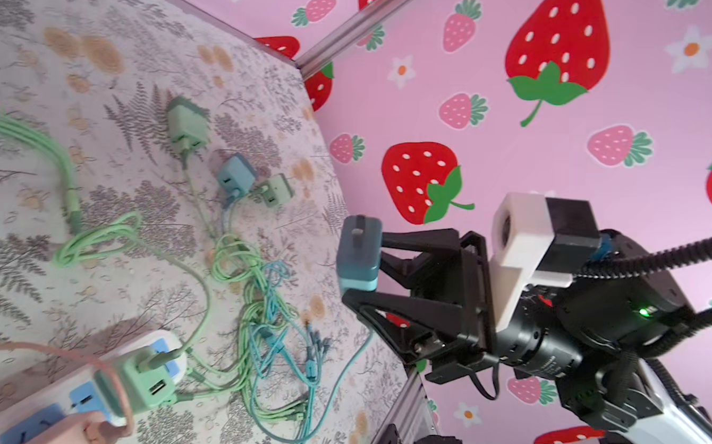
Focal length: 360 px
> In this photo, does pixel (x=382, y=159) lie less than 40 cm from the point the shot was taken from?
No
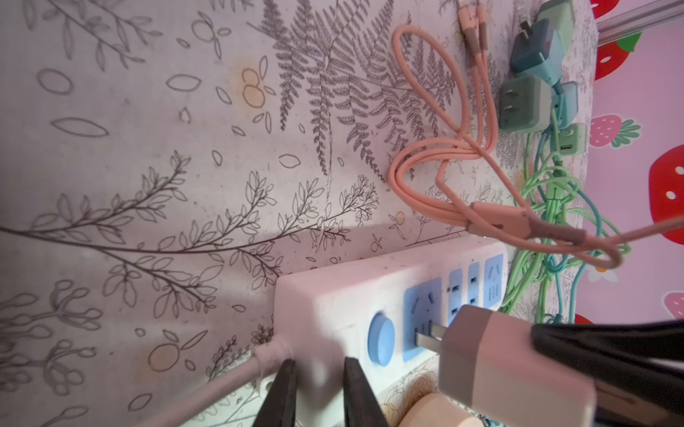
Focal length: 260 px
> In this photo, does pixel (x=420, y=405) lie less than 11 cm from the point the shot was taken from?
No
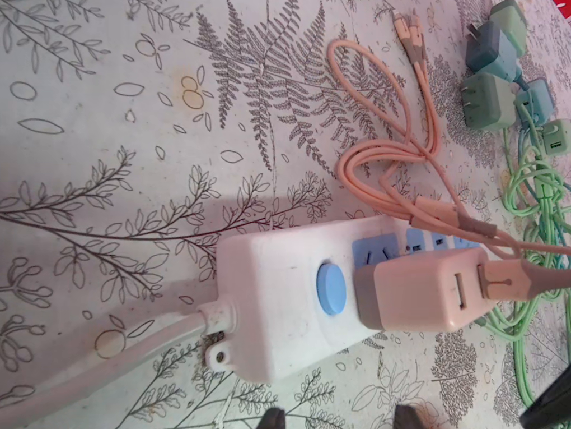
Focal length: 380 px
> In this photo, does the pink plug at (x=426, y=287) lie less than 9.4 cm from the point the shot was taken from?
No
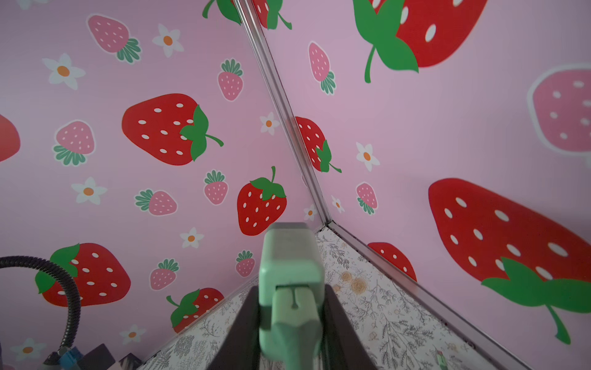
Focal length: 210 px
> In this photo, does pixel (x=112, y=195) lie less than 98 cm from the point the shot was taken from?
Yes
